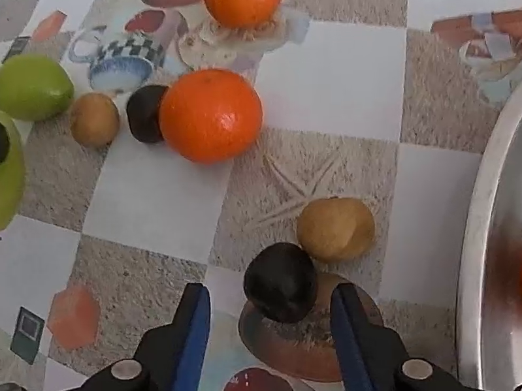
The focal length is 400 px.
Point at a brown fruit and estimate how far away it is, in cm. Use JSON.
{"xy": [335, 228], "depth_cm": 12.6}
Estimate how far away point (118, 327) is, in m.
0.15
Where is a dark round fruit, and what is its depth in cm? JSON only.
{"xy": [281, 281], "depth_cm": 12.4}
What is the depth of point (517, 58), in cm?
15.2
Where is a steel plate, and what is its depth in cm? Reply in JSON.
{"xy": [484, 214], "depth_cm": 10.6}
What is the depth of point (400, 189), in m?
0.15
